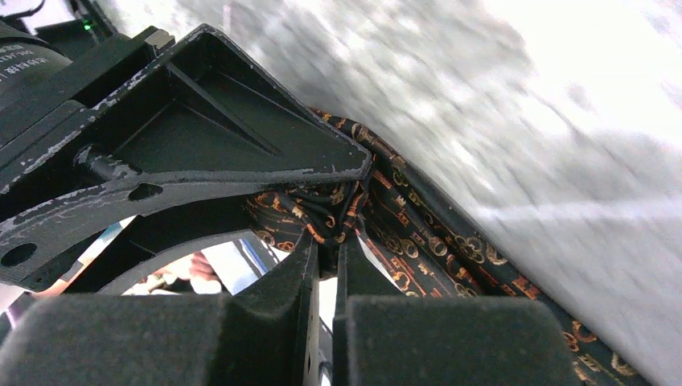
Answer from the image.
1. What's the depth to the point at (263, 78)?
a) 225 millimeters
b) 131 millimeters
b
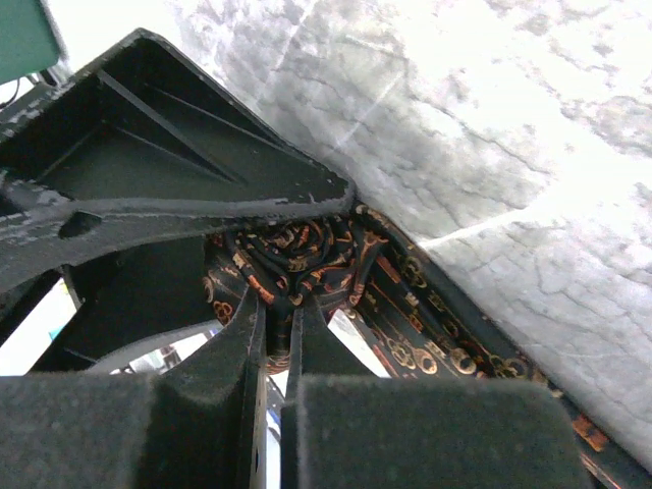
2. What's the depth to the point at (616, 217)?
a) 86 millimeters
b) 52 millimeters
a
